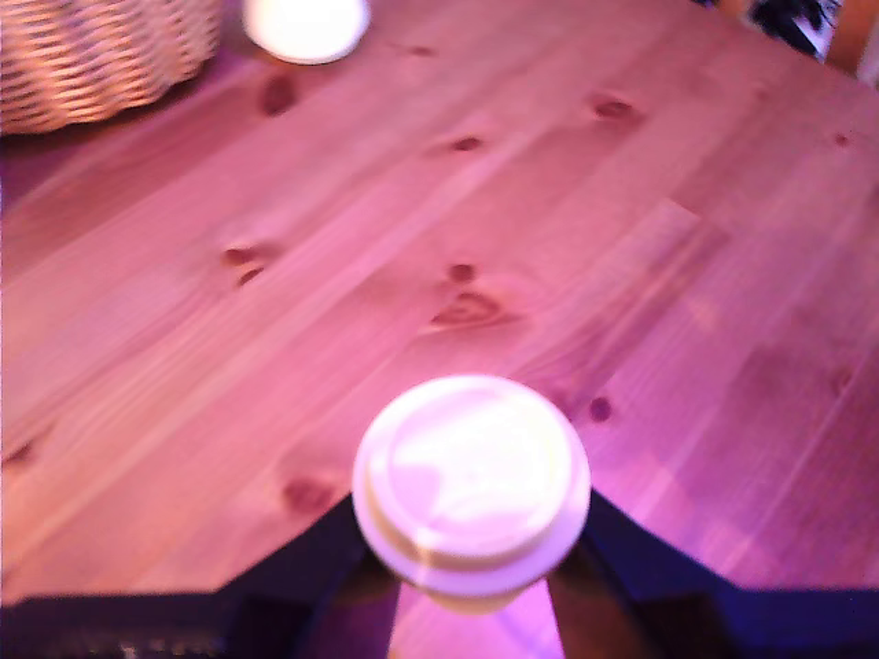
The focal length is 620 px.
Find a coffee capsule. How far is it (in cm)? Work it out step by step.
Location: (471, 488)
Endpoints: (390, 566), (552, 405)
Size in the image = √((552 - 390)² + (566 - 405)²) = 228 px
Real size ≈ 3.2 cm
Distance from the camera = focal length · real size / size in the image = 620 · 3.2 / 228 = 8.7 cm
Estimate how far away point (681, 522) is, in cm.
28.9
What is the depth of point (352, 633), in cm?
9.1
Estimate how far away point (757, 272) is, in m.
0.366
